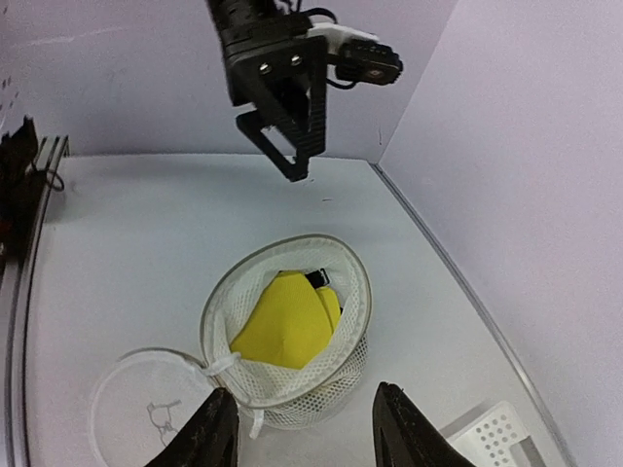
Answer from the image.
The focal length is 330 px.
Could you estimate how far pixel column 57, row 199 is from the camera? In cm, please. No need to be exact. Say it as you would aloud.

Forty-four centimetres.

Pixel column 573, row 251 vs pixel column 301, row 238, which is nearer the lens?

Pixel column 301, row 238.

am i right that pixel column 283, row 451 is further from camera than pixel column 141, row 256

No.

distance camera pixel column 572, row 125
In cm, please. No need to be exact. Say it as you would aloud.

Forty-two centimetres.

